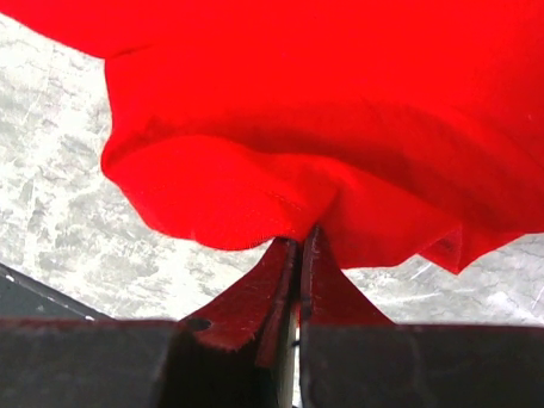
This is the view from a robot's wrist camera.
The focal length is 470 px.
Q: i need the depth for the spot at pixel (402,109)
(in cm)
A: 17 cm
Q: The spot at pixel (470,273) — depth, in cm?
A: 21 cm
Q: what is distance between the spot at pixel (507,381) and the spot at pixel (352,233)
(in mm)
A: 138 mm
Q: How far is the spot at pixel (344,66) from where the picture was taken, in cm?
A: 17 cm
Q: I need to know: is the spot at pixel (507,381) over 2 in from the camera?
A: Nope
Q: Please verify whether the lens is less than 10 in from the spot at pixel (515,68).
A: Yep
